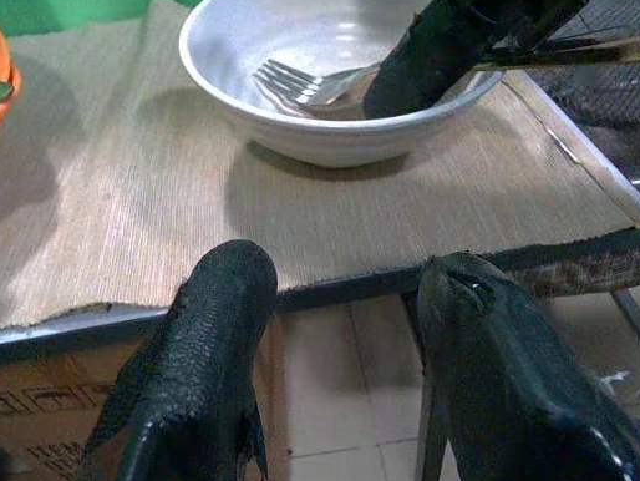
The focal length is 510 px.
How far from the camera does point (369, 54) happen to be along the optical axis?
29.3 cm

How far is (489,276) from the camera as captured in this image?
0.273 feet

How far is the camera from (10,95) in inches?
9.17

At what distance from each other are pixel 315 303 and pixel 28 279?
13.4 centimetres

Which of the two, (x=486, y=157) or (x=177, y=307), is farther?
(x=486, y=157)

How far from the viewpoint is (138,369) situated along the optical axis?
63 mm

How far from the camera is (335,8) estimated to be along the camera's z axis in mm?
295

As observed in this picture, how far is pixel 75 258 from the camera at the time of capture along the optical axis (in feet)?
0.772

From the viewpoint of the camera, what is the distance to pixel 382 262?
0.732 ft

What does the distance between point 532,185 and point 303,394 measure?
66.6 cm

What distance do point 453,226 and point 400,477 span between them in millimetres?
654

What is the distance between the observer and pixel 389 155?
0.791 ft

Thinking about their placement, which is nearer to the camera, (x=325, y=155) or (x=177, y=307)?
(x=177, y=307)

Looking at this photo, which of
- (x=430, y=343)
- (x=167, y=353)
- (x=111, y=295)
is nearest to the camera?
(x=167, y=353)

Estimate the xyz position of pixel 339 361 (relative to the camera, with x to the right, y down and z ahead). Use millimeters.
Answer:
(32, 205, 862)

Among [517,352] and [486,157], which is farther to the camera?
[486,157]

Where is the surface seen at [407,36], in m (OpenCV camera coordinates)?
(0.037, -0.087, 0.213)

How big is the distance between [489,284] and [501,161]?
0.647 feet

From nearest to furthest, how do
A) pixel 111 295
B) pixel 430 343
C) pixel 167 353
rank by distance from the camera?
1. pixel 167 353
2. pixel 430 343
3. pixel 111 295

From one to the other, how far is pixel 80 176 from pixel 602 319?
0.890m

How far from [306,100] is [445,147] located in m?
0.079

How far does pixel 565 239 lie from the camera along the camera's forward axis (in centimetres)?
22.5

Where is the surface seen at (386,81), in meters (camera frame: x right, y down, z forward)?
(0.030, -0.072, 0.228)
